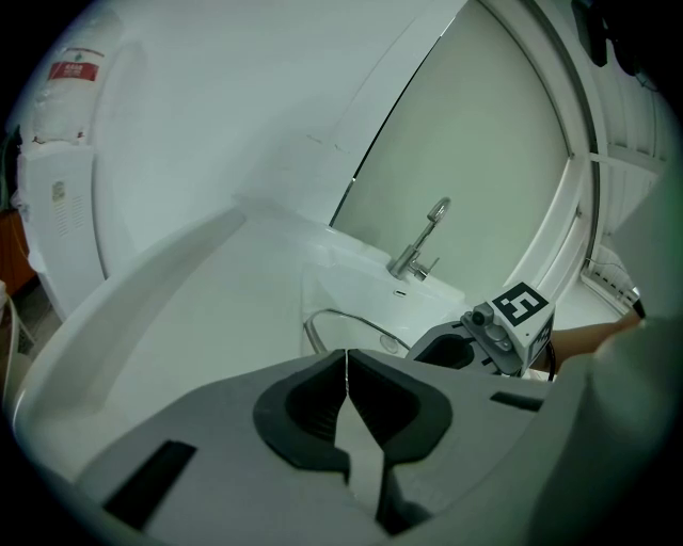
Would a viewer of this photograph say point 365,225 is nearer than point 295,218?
No

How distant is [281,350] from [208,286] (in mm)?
124

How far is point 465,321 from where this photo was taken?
0.605 feet

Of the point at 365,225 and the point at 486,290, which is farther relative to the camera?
the point at 486,290

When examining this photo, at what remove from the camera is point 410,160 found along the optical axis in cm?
51.3

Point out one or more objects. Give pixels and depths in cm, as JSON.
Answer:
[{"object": "faucet", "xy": [402, 262], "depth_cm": 48.8}]

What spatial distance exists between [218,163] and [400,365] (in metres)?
0.537

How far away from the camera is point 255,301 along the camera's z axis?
192 mm

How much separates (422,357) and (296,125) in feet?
1.719

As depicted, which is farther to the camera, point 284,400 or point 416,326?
point 416,326

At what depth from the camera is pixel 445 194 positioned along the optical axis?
1.963ft

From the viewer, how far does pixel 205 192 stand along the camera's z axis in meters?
0.332

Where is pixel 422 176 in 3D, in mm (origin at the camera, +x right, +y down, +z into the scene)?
(311, -381, 548)

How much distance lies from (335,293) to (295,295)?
0.175 m

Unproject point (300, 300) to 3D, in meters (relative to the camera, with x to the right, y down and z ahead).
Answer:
(-0.064, 0.042, 0.233)

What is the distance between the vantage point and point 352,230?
2.007 ft

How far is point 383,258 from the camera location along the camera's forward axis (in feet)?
1.714

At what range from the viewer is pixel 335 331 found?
1.196ft
